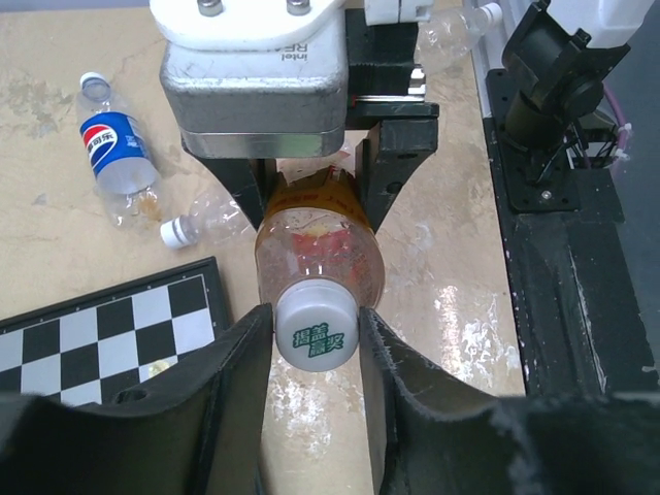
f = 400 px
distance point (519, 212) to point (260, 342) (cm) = 37.3
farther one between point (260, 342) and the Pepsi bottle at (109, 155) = Pepsi bottle at (109, 155)
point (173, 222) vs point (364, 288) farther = point (173, 222)
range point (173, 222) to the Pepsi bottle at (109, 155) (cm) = 10.0
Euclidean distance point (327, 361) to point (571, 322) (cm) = 32.0
